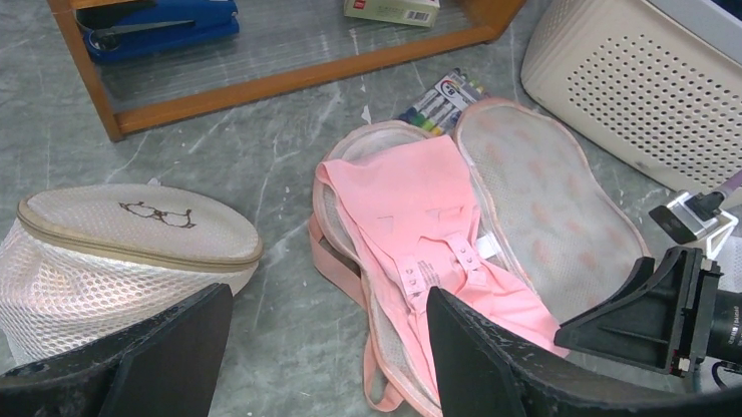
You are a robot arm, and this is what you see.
Is the blue stapler leftwards compared to the claw? (yes/no)
=> Yes
Looking down the gripper's axis, how far ahead of the tips is the blue stapler?
=> Approx. 339 millimetres
In this picture, the bag at x=112, y=250 is left of the gripper or right?
=> Left
